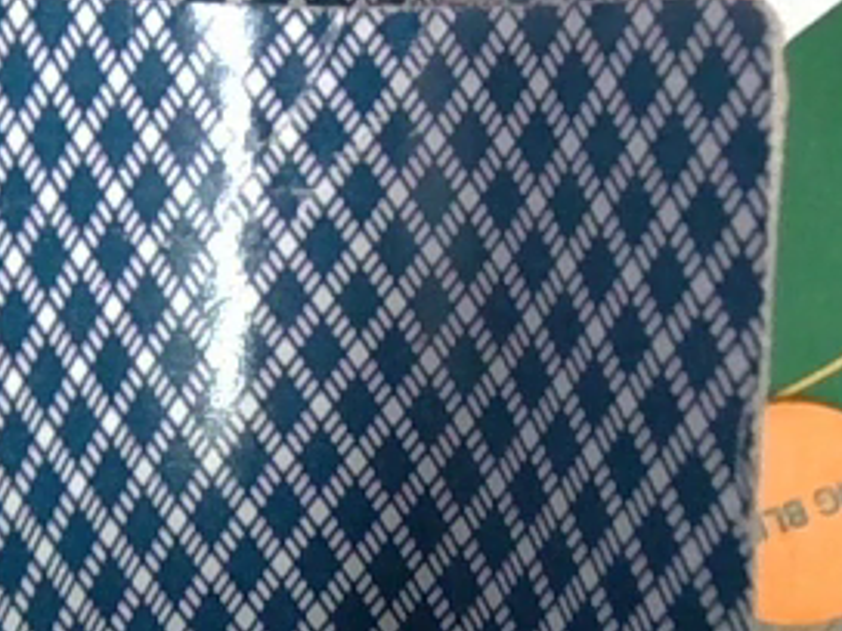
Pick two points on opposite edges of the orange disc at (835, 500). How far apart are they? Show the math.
Physical size ≈ 4.5 cm
Edges: (831, 619), (839, 412)
Apparent size = √((839 − 831)² + (619 − 412)²) = 207 px
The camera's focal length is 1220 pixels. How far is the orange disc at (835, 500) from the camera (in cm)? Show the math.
Distance = focal length × physical size / apparent size = 1220 × 4.5 / 207 = 26.5 cm
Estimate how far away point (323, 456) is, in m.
0.061
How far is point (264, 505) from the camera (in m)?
0.061
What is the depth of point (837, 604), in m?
0.257
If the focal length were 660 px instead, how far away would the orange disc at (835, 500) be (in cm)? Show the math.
Distance = focal length × physical size / apparent size = 660 × 4.5 / 207 = 14.3 cm
